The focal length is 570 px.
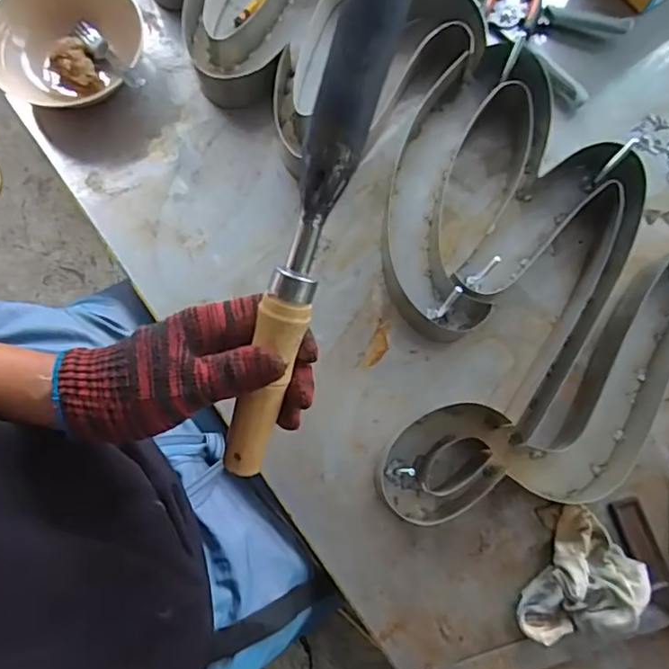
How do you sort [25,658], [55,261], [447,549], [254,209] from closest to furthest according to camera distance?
[25,658]
[447,549]
[254,209]
[55,261]

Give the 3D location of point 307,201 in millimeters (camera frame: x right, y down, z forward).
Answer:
(-15, -72, 311)

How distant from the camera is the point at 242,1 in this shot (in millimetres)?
692

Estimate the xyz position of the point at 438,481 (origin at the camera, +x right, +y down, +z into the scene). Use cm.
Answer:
(10.1, 14.3, 56.1)

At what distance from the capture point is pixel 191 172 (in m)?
0.625

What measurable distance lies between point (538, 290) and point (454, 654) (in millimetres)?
360

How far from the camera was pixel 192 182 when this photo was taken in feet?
2.048

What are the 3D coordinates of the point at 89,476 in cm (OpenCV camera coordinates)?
(-16.2, 9.3, 37.5)

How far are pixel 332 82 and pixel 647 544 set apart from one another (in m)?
0.517

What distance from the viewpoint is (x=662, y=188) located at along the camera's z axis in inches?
25.15

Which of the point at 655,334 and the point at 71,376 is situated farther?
the point at 655,334

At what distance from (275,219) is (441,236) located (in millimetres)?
179

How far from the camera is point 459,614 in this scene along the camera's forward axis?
0.529 metres

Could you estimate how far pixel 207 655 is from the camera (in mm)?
442

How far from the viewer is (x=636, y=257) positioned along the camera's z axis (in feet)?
2.052

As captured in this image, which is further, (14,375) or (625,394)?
(625,394)

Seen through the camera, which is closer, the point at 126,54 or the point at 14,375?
the point at 14,375

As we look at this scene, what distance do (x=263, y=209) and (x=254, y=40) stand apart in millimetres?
214

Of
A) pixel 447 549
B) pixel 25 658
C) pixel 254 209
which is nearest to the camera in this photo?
pixel 25 658

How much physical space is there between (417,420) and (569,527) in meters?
0.169

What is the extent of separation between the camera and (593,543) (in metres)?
0.528

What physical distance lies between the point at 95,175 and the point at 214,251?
0.157 meters

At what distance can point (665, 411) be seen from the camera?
584 mm
